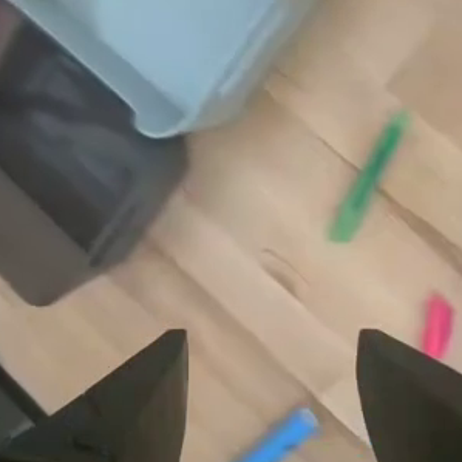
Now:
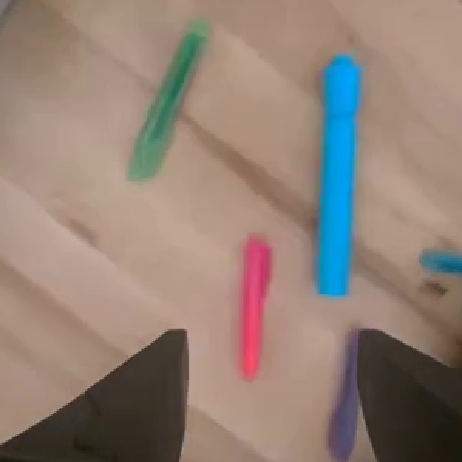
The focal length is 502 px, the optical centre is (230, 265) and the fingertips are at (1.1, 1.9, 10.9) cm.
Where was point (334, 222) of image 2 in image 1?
out of view
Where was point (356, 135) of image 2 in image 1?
out of view
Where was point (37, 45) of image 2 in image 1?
[263, 128]
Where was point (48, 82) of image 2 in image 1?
[268, 158]
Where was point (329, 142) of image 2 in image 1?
out of view
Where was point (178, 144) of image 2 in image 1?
[373, 213]
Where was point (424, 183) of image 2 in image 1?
out of view
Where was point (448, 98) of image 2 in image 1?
out of view
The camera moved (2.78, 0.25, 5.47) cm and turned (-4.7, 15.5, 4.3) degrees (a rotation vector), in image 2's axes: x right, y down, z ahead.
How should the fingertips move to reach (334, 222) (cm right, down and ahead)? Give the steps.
Match in image 1: out of view, so can't triangulate
Depth ≈ 26.3 cm
Right of the camera = (x - centre x) · depth / focal length = (334 - 230) · 26.3 / 502 = 5.4 cm
Down from the camera = (y - centre y) · depth / focal length = (222 - 265) · 26.3 / 502 = -2.3 cm
From the fingertips = (right, down, depth) - fingertips = (5.4, -2.3, 26.3) - (1.1, 1.9, 10.9) = (4.3, -4.2, 15.4) cm
Is that point where the fingertips would close? no
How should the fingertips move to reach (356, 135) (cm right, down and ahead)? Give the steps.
Match in image 1: out of view, so can't triangulate
Depth ≈ 25.4 cm
Right of the camera = (x - centre x) · depth / focal length = (356 - 230) · 25.4 / 502 = 6.4 cm
Down from the camera = (y - centre y) · depth / focal length = (135 - 265) · 25.4 / 502 = -6.6 cm
From the fingertips = (right, down, depth) - fingertips = (6.4, -6.6, 25.4) - (1.1, 1.9, 10.9) = (5.3, -8.5, 14.5) cm
Is that point where the fingertips would close? no
